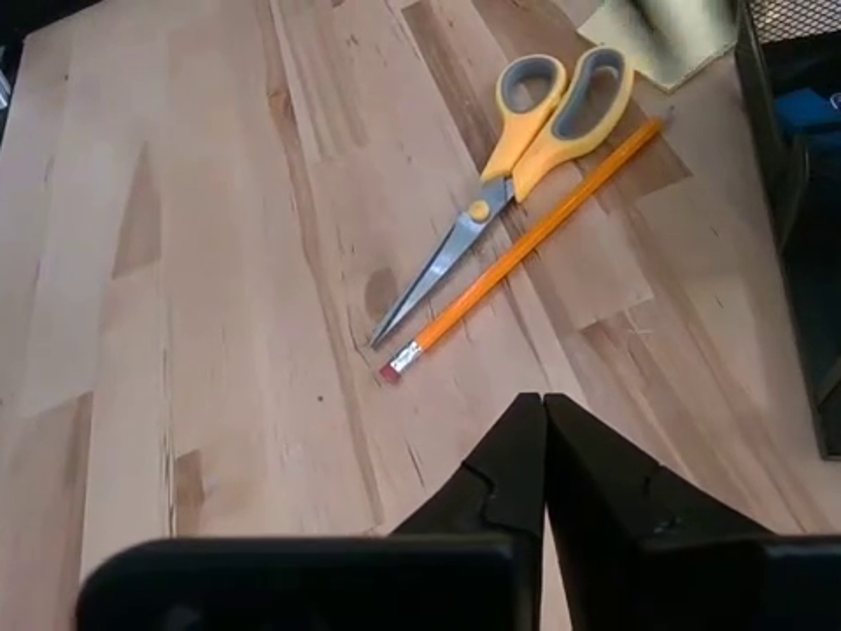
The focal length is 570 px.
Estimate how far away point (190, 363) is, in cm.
26.8
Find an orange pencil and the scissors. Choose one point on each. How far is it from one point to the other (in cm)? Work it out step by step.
Orange pencil: pixel (542, 230), depth ≈ 25.4 cm
Scissors: pixel (545, 139), depth ≈ 27.3 cm
Difference across the image ≈ 4.7 cm
Depth difference = 27.3 - 25.4 = 1.9 cm
Total distance = sqrt(difference across the image^2 + depth difference^2) = sqrt(4.7^2 + 1.9^2) = 5.1 cm
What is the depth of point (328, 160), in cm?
31.8
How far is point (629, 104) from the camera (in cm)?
28.4
